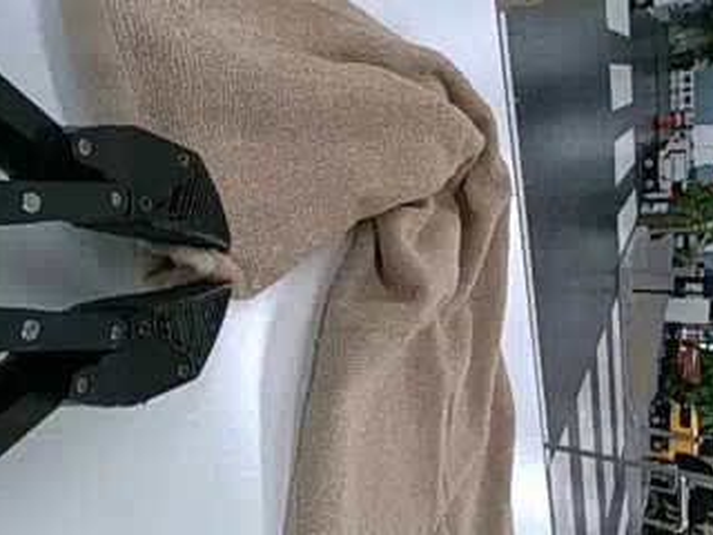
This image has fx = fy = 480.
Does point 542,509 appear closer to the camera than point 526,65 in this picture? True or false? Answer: True
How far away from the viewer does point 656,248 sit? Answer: Approx. 8.27 m
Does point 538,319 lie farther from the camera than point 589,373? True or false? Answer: False
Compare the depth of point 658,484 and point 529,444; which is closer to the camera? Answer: Point 529,444
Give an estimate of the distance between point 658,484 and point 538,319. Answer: Approx. 6.32 m
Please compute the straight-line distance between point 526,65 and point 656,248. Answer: Approx. 6.81 m
